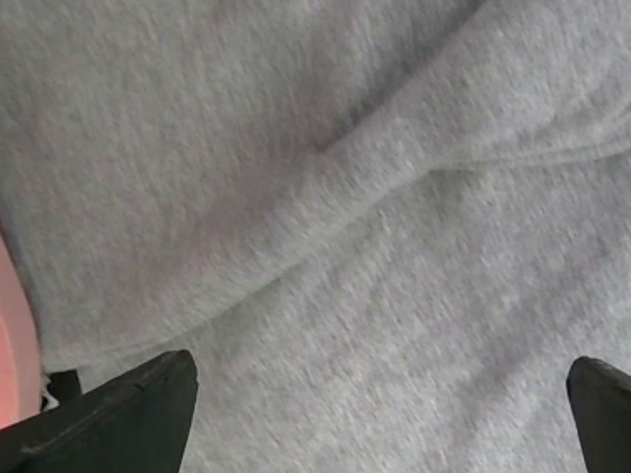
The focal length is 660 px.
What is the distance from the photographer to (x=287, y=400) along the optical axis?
0.810 feet

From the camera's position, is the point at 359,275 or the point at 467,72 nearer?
the point at 467,72

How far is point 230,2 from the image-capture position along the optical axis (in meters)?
0.218

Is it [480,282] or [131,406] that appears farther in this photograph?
[480,282]

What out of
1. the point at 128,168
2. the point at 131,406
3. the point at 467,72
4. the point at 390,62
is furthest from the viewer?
the point at 128,168

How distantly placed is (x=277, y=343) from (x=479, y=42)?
0.126 m

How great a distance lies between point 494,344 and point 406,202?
60 mm

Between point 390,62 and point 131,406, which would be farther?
point 390,62

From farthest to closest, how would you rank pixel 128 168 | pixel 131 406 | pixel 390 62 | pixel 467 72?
pixel 128 168 → pixel 390 62 → pixel 467 72 → pixel 131 406

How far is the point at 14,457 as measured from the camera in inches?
3.43

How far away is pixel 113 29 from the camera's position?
22.3 cm

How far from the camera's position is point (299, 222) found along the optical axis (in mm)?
207

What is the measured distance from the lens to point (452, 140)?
0.188 m

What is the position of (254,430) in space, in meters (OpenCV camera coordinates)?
(-0.023, 0.075, 0.253)

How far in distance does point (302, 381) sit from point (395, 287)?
0.051 metres

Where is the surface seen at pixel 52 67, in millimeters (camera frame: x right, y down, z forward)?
(-83, -54, 225)

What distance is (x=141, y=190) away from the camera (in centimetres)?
23.4

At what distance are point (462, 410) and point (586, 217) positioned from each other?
83 millimetres

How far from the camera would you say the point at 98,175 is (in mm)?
234

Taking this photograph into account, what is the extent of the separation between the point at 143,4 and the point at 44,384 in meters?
0.147

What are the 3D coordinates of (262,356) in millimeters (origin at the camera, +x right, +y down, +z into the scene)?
(-19, 45, 245)

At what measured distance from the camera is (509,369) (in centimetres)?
22.8

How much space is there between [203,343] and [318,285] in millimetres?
49
